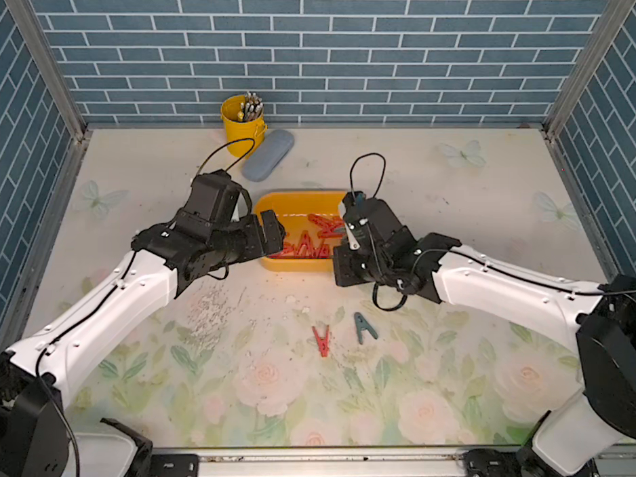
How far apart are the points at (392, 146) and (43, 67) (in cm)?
81.8
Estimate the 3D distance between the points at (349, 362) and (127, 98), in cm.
79.0
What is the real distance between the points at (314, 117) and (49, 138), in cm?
62.6
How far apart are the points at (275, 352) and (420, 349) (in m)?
0.257
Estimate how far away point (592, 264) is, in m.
1.010
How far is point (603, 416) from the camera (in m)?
0.487
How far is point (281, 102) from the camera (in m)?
1.215
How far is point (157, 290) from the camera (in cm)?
54.9
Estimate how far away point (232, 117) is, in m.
1.083
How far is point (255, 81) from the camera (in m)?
1.166
